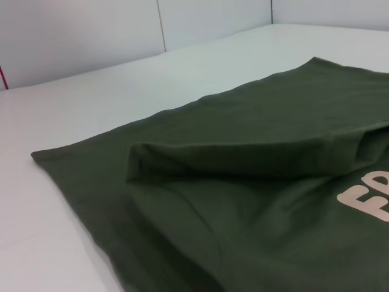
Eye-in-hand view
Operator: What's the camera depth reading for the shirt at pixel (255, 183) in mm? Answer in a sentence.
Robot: Measured from the camera, the shirt at pixel (255, 183) is 348 mm away.
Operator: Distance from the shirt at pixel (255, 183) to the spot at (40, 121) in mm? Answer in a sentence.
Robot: A string stretched from the spot at (40, 121) to the shirt at pixel (255, 183) would measure 406 mm.
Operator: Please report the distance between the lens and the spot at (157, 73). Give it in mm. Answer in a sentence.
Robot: The spot at (157, 73) has a depth from the camera of 790 mm.
